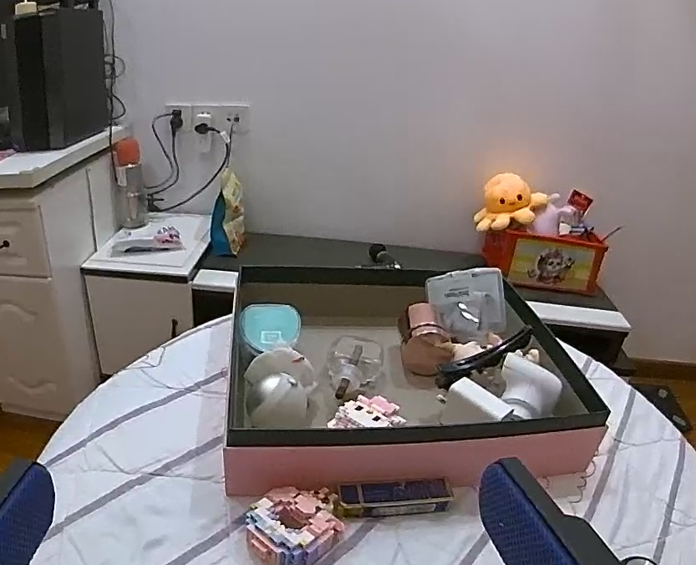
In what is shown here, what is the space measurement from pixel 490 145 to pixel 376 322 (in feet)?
3.608

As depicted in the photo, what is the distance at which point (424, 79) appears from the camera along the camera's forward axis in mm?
1383

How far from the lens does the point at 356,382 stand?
41.7 centimetres

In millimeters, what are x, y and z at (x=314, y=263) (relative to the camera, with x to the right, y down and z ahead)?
(-91, -51, 1406)

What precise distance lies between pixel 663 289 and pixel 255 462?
5.957ft

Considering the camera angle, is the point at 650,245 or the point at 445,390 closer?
the point at 445,390

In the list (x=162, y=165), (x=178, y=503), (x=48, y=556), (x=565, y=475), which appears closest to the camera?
(x=48, y=556)

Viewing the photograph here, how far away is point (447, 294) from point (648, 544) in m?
0.294

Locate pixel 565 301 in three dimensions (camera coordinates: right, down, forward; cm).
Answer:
(61.7, 4.5, 136.3)

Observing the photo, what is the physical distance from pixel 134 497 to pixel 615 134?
1625mm

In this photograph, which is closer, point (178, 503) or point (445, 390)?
point (178, 503)

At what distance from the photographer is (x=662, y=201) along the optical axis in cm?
150.8

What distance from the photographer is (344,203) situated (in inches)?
60.63

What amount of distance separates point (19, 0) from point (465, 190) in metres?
1.378

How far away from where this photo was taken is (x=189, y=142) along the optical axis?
4.745 feet

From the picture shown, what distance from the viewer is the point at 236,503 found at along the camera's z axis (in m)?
0.313

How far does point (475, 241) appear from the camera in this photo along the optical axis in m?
1.584

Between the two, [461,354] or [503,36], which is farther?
[503,36]

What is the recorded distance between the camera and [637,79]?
134.7cm

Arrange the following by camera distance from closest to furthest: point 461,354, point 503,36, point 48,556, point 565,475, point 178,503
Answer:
1. point 48,556
2. point 178,503
3. point 565,475
4. point 461,354
5. point 503,36

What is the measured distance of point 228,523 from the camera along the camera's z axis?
29.6cm

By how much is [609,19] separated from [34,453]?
6.833 ft

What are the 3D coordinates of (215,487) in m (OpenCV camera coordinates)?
(-0.087, 0.139, 0.322)
